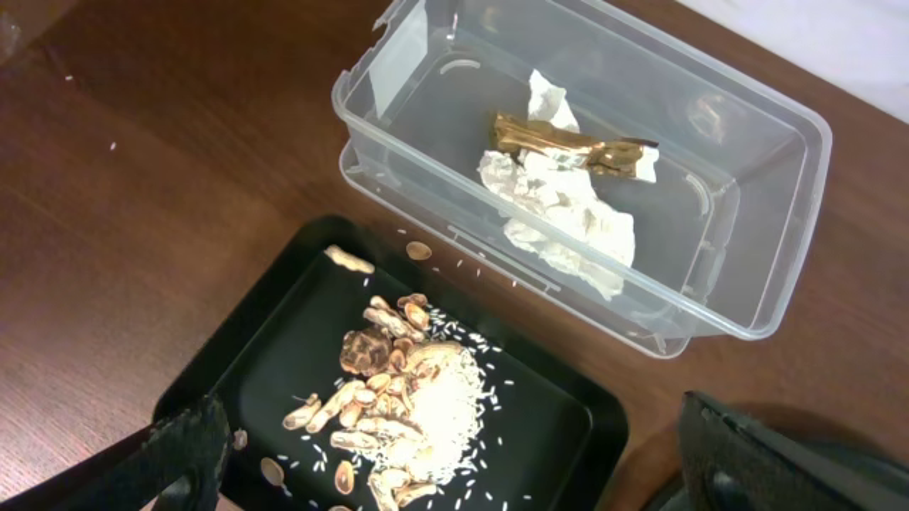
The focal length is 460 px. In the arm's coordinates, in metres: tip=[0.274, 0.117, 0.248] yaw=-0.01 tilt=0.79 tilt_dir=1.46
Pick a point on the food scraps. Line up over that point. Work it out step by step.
Food scraps: pixel (398, 405)
Spot straight below the gripper: (416, 415)
Error right in the image ≈ -0.014 m
Error up in the image ≈ 0.007 m
Image right, in the arm's axes = (cos(yaw), sin(yaw)) = (cos(-0.01), sin(-0.01)) = (1.000, -0.010)
Image up, in the arm's axes = (-sin(yaw), cos(yaw)) = (0.010, 1.000)
Move = error right * image right + error up * image up = -0.014 * (1.000, -0.010) + 0.007 * (0.010, 1.000) = (-0.014, 0.007) m
Goal = tip + move = (0.274, 0.117) + (-0.014, 0.007) = (0.260, 0.124) m
Length of the move = sqrt((-0.014)^2 + 0.007^2) = 0.016 m
Lined up before the move (within 0.02 m)? 0.016 < 0.02, so yes
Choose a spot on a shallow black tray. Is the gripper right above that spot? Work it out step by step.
Shallow black tray: pixel (270, 341)
Spot straight below the gripper: (416, 415)
Error right in the image ≈ -0.109 m
Error up in the image ≈ 0.050 m
Image right, in the arm's axes = (cos(yaw), sin(yaw)) = (cos(-0.01), sin(-0.01)) = (1.000, -0.010)
Image up, in the arm's axes = (-sin(yaw), cos(yaw)) = (0.010, 1.000)
Move = error right * image right + error up * image up = -0.109 * (1.000, -0.010) + 0.050 * (0.010, 1.000) = (-0.108, 0.051) m
Goal = tip + move = (0.274, 0.117) + (-0.108, 0.051) = (0.166, 0.168) m
Length of the move = sqrt((-0.108)^2 + 0.051^2) = 0.119 m
Lined up (within 0.02 m)? 0.119 >= 0.02, so no
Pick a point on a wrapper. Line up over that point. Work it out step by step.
Wrapper: pixel (570, 142)
Spot straight below the gripper: (416, 415)
Error right in the image ≈ 0.112 m
Error up in the image ≈ 0.205 m
Image right, in the arm's axes = (cos(yaw), sin(yaw)) = (cos(-0.01), sin(-0.01)) = (1.000, -0.010)
Image up, in the arm's axes = (-sin(yaw), cos(yaw)) = (0.010, 1.000)
Move = error right * image right + error up * image up = 0.112 * (1.000, -0.010) + 0.205 * (0.010, 1.000) = (0.114, 0.204) m
Goal = tip + move = (0.274, 0.117) + (0.114, 0.204) = (0.388, 0.321) m
Length of the move = sqrt(0.114^2 + 0.204^2) = 0.234 m
Lined up before the move (within 0.02 m)? 0.234 >= 0.02, so no
